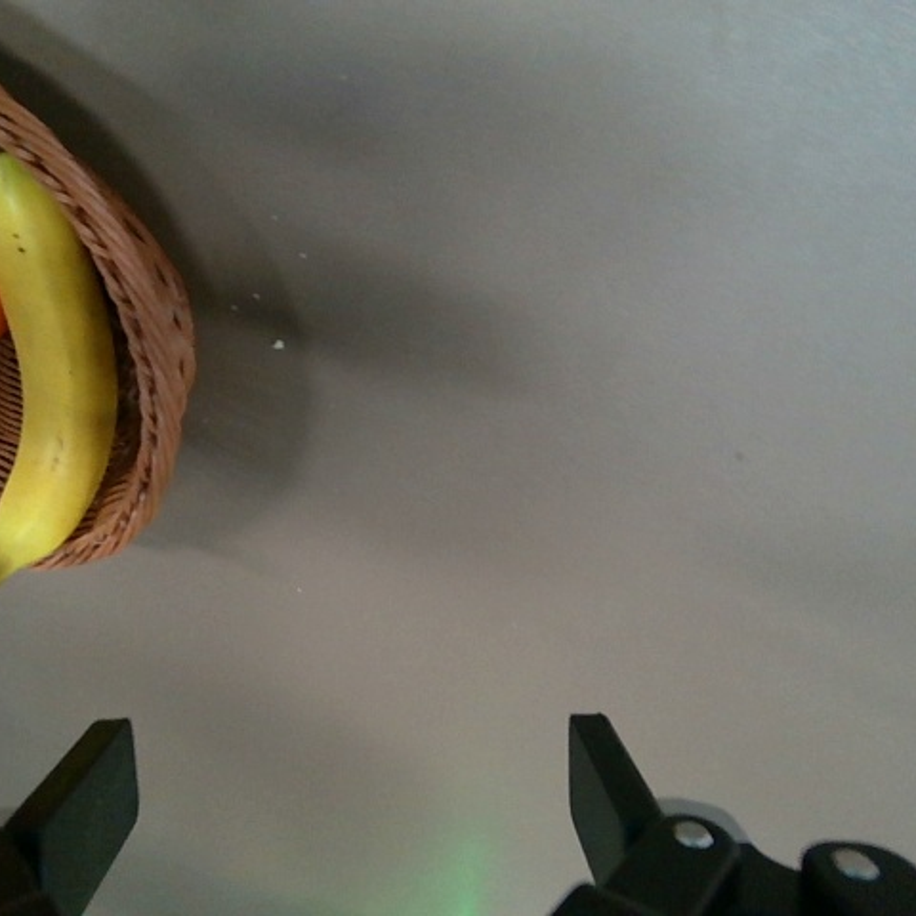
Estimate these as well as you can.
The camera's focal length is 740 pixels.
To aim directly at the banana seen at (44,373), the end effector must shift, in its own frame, up.
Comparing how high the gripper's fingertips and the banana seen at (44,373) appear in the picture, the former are lower.
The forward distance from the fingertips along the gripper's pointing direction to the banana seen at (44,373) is 0.18 metres.
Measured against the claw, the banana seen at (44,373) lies left.
